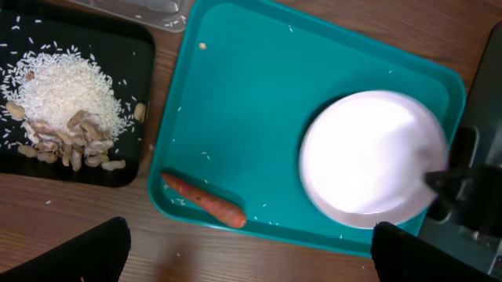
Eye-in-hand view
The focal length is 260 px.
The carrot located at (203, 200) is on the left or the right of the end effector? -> Easy: left.
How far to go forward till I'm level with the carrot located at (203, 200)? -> Looks like 19.0 centimeters.
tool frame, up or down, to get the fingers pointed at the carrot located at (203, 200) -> It's down in the gripper's frame.
